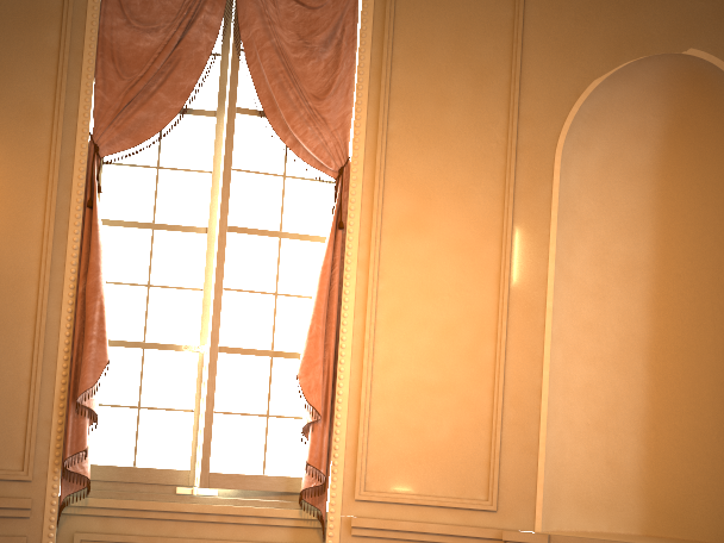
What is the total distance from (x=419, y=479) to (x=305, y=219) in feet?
4.87

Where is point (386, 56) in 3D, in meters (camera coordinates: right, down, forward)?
(0.12, -1.08, 5.45)

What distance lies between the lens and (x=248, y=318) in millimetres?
5416

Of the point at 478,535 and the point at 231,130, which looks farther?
the point at 231,130

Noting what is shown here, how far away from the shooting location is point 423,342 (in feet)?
17.1

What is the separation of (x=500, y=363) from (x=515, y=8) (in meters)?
1.77

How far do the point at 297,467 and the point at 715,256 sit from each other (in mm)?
2318

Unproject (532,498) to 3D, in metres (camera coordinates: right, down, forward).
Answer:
(0.81, 1.07, 4.92)

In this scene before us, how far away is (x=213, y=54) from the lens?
5491 mm

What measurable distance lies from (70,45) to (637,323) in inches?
123

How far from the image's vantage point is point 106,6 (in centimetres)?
539

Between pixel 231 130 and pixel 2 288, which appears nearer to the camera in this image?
pixel 2 288

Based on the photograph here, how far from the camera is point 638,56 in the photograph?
5.07 metres

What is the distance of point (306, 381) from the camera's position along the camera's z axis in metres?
5.16

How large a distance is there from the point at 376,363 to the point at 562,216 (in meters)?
1.16

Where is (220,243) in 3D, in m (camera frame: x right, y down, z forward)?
(-0.72, -0.14, 5.41)

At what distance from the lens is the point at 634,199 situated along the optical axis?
5.37m

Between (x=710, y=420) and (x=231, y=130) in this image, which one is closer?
(x=710, y=420)

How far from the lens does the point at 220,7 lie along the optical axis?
5.51 m

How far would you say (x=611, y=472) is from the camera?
517 cm

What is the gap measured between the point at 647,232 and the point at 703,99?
27.0 inches
